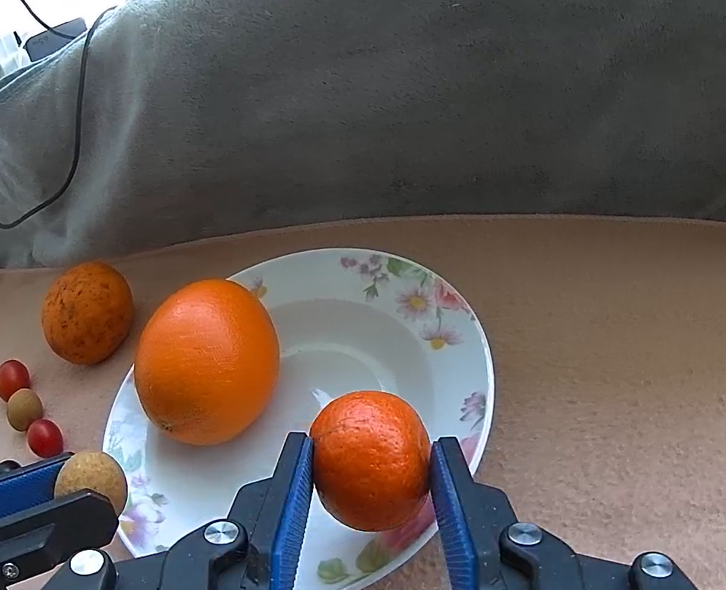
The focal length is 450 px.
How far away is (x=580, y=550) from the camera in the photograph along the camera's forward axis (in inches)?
4.99

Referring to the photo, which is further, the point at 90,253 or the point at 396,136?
the point at 90,253

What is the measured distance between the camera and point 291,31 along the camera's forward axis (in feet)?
0.640

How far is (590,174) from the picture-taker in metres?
0.220

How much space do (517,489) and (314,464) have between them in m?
0.086

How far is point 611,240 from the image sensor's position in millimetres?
224

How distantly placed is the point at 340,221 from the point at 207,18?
15.0 centimetres

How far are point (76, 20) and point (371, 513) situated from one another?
0.474 m

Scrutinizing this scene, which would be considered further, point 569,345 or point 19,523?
point 569,345

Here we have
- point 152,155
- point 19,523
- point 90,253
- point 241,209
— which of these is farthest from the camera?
point 90,253

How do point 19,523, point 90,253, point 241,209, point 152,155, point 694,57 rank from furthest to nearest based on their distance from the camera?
point 90,253
point 241,209
point 152,155
point 694,57
point 19,523

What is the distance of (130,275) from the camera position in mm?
327

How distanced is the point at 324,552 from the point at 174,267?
24.2cm

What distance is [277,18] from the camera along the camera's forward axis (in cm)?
19.0

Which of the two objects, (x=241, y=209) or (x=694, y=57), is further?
(x=241, y=209)

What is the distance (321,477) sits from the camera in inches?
4.38

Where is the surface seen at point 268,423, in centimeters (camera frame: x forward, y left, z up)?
(19.8, 4.4, -5.9)

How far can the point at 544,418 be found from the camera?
0.170 meters

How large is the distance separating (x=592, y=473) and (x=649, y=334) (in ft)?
0.256

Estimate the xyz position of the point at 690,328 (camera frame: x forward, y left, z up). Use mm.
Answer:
(176, -159, -13)

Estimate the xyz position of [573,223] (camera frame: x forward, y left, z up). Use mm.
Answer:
(239, -122, 43)

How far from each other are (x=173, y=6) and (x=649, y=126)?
0.261 m

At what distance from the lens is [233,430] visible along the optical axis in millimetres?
174
